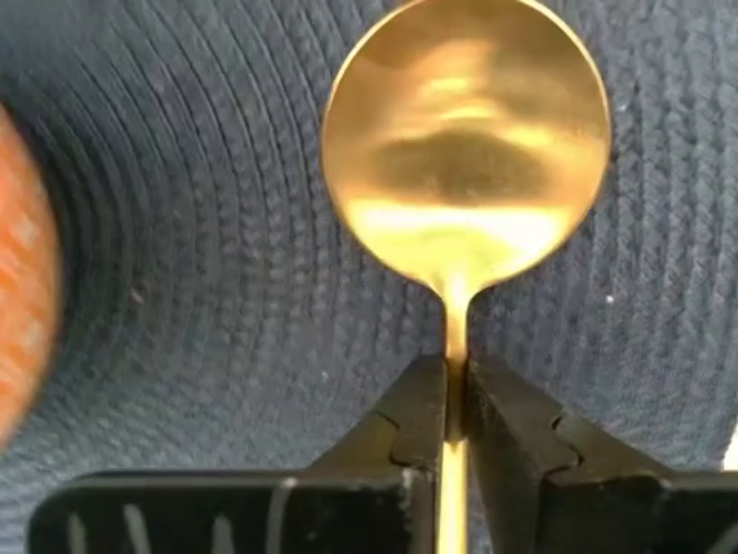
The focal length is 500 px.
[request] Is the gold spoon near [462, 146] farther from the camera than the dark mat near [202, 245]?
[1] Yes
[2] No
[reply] 2
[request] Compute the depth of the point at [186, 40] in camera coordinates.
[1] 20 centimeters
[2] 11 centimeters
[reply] 2
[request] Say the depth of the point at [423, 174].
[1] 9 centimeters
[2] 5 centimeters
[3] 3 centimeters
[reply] 1
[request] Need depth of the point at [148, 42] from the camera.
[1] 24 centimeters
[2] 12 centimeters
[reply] 2
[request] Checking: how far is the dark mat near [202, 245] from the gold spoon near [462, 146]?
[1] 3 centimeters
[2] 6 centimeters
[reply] 2
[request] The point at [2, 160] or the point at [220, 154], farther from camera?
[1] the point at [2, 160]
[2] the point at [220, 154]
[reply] 2
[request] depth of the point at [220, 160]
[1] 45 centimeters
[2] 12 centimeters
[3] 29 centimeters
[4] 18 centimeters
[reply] 2
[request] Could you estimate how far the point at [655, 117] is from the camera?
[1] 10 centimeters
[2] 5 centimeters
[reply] 1
